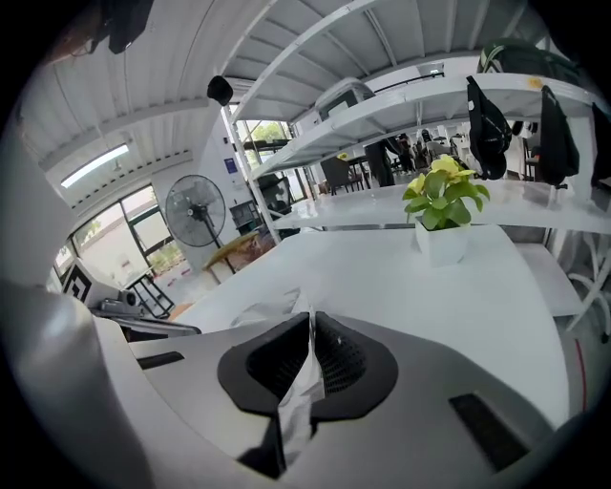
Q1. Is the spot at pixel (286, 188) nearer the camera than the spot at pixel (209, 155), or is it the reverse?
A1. The spot at pixel (286, 188) sits closer.

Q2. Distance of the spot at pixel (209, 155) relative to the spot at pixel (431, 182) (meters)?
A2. The distance is about 4.72m.

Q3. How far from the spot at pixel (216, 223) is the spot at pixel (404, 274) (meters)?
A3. Somewhere around 1.83m.

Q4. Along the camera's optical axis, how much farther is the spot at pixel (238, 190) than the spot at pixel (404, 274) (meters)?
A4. Around 3.53m deeper.

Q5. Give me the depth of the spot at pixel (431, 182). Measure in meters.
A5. Around 0.15m.

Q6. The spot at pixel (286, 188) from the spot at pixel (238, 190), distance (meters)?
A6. 2.97m or so.

